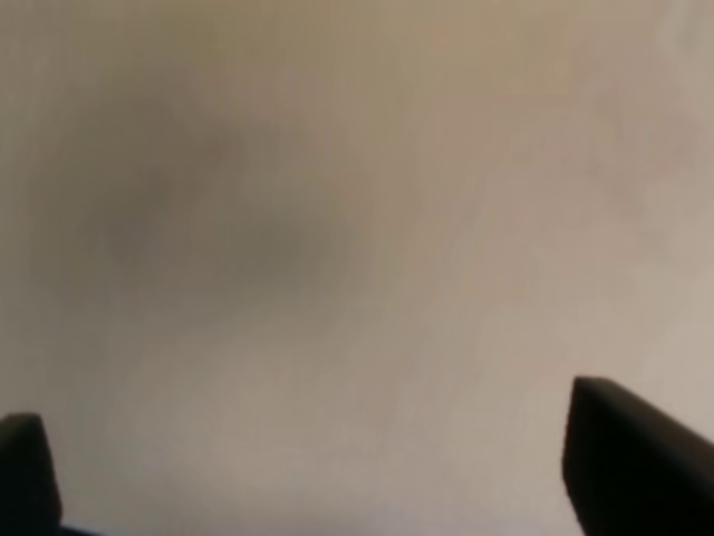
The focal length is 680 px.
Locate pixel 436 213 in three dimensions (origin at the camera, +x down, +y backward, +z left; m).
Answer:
(-0.034, -0.342, -0.037)

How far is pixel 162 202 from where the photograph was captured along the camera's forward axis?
1.149 ft

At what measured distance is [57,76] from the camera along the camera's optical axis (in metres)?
0.36

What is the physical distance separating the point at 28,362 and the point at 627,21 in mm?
344

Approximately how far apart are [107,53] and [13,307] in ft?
0.46

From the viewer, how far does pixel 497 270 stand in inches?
13.29

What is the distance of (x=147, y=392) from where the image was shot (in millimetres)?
341

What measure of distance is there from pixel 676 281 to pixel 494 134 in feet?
0.37

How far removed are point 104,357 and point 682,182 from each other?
0.30 metres

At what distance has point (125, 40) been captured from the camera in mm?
359

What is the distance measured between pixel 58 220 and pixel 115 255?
3.5 centimetres

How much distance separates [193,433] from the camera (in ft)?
1.11

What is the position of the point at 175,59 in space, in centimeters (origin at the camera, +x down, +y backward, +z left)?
(-11.5, -35.6, 9.7)

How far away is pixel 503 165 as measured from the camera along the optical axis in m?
0.34

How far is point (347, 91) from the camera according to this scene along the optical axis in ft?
1.15

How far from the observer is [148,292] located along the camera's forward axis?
13.63 inches

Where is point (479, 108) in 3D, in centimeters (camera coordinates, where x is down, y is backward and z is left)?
(-8.7, -34.5, -5.8)

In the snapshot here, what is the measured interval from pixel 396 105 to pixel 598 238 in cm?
12.0
